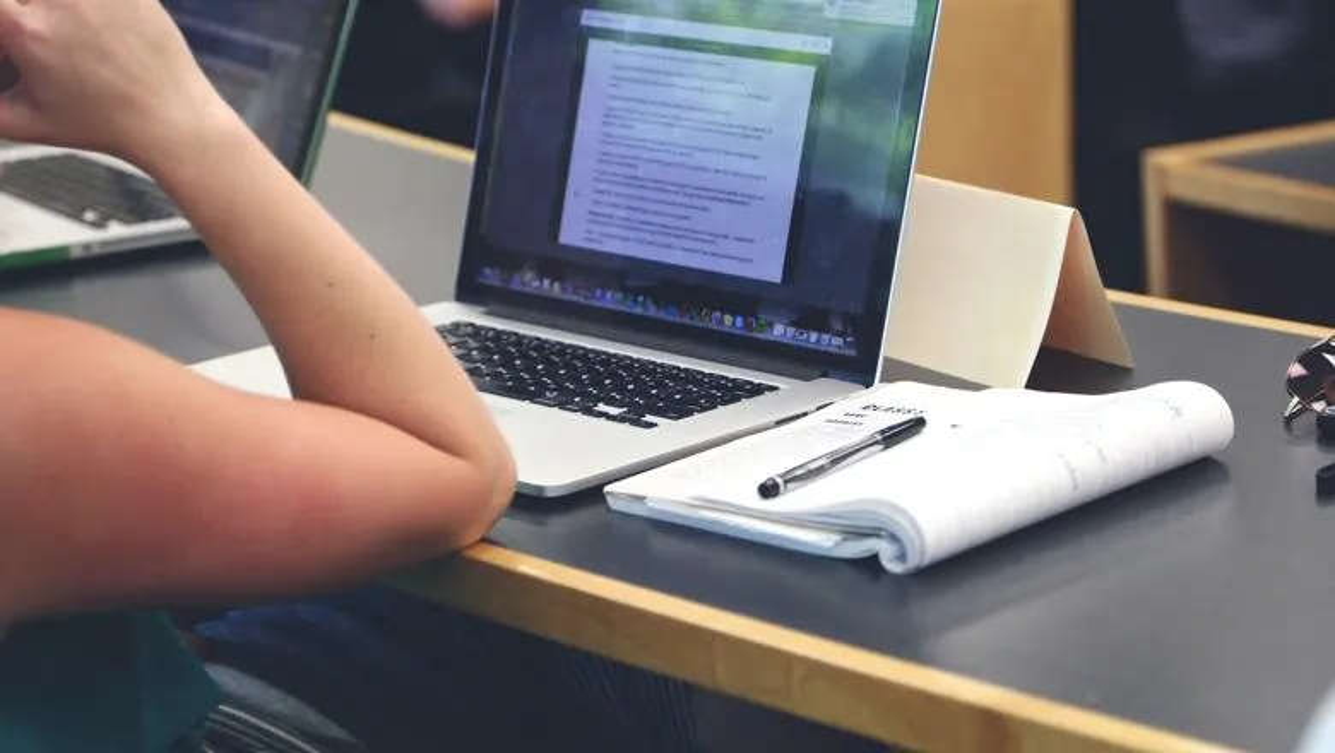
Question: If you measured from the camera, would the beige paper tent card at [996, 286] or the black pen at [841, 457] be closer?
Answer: the black pen

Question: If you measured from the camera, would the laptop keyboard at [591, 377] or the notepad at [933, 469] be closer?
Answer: the notepad

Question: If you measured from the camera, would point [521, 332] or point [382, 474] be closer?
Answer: point [382, 474]

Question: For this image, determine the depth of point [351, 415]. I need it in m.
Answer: about 1.68 m

